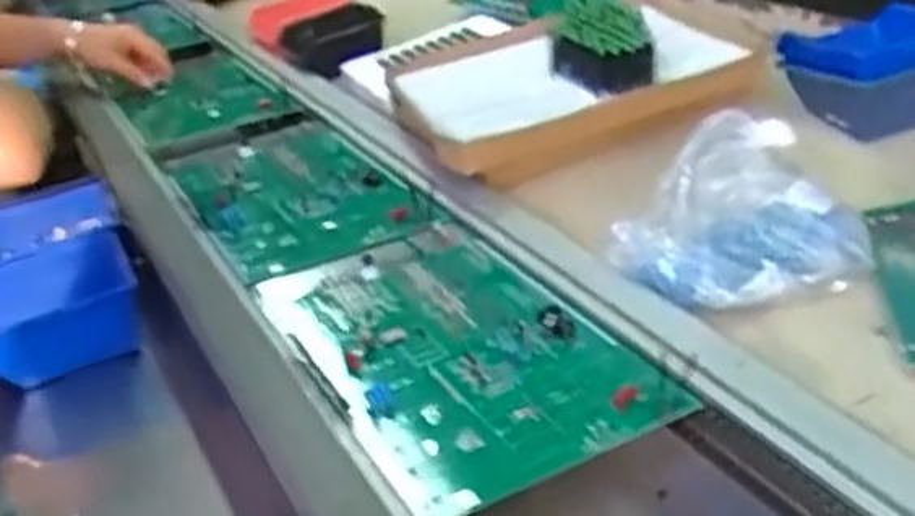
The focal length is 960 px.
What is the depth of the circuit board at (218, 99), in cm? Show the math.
Edges: (136, 128), (280, 90)
True size ≈ 19.4 cm
Size in the image = √((280 − 136)² + (128 − 90)²) = 149 px
Depth = focal length × true size ÷ size in the image = 960 × 19.4 ÷ 149 = 125.0 cm
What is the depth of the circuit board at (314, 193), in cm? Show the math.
Edges: (165, 164), (428, 219)
True size ≈ 25.7 cm
Size in the image = √((428 − 165)² + (219 − 164)²) = 269 px
Depth = focal length × true size ÷ size in the image = 960 × 25.7 ÷ 269 = 91.7 cm
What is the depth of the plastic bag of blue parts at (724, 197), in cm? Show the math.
Edges: (606, 248), (872, 248)
True size ≈ 18.2 cm
Size in the image = 872 − 606 = 266 px
Depth = focal length × true size ÷ size in the image = 960 × 18.2 ÷ 266 = 65.7 cm
